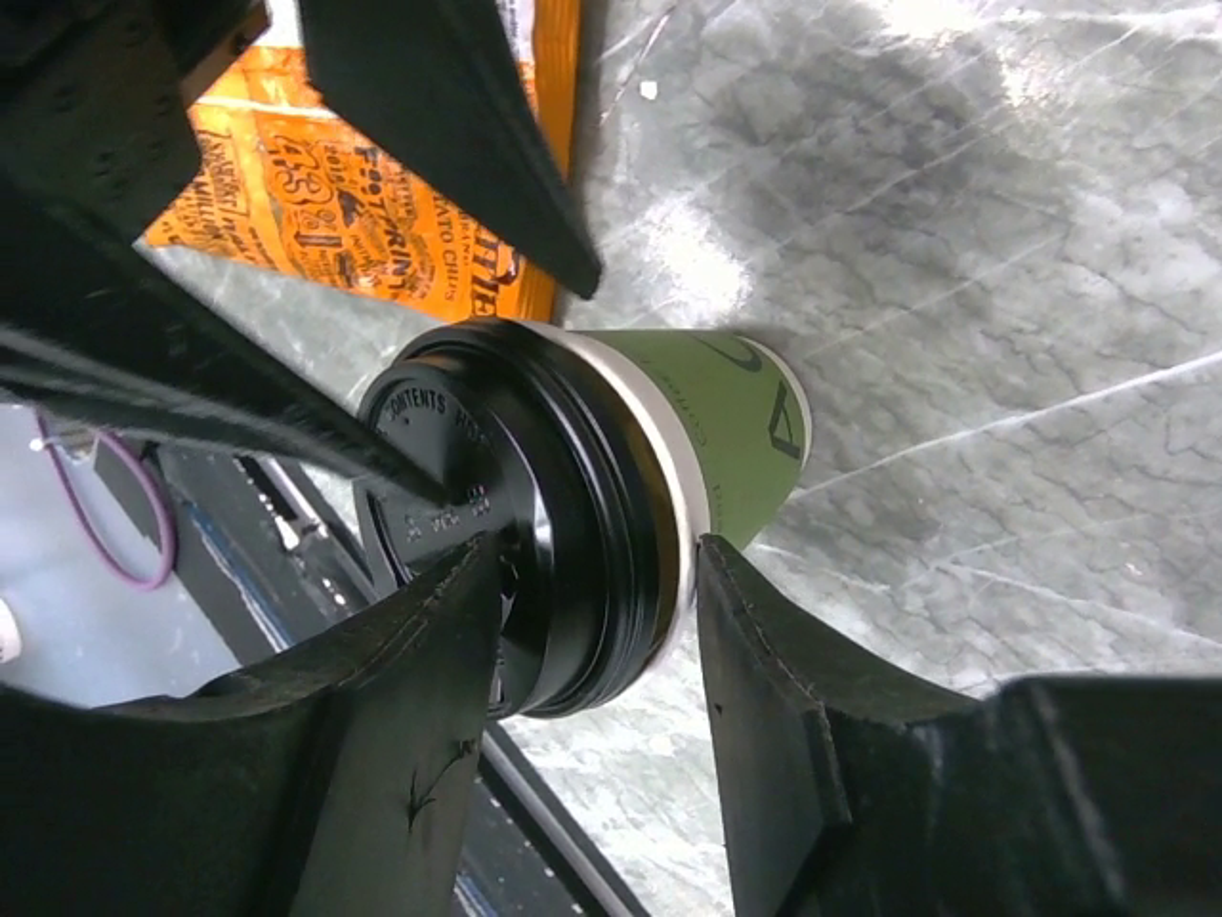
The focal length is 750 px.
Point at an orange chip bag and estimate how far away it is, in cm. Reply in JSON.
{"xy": [294, 195], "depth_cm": 29.8}
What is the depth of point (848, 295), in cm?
22.4
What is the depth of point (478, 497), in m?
0.15
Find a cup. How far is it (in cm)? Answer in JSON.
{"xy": [596, 447], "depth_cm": 14.1}
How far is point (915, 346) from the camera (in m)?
0.22
